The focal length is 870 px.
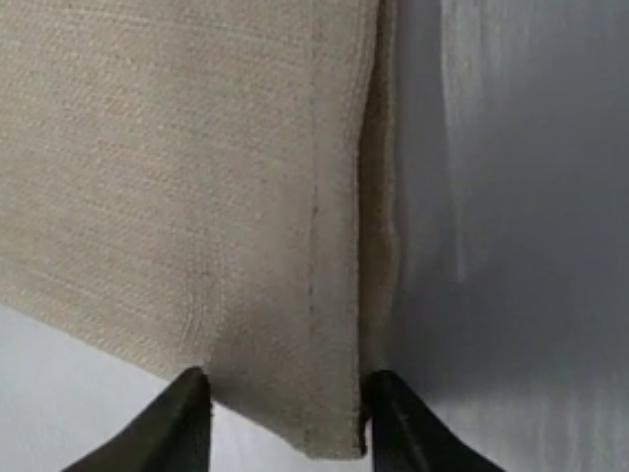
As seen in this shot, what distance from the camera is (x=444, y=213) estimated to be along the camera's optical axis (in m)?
0.123

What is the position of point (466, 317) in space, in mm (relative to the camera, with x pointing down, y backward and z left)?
(12, -131, -23)

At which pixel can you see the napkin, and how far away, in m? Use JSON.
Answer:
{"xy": [36, 45], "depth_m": 0.149}

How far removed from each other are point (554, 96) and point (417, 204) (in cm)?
2.7

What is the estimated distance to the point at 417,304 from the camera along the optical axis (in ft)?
0.441

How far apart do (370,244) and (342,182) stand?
0.011 m

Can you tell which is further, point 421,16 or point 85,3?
point 85,3

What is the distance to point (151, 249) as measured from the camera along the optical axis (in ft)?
0.514

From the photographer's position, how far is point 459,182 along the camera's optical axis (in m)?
0.119

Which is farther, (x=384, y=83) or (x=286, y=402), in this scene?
(x=286, y=402)

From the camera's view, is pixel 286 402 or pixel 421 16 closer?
pixel 421 16

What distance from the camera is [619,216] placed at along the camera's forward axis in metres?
0.109

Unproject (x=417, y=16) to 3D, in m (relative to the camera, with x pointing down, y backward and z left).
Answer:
(-0.027, -0.110, -0.013)

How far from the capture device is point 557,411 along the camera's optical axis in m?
0.130

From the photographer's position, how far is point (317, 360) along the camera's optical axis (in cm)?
14.3

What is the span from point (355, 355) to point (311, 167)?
3.2 cm

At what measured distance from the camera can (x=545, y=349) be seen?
0.126 m
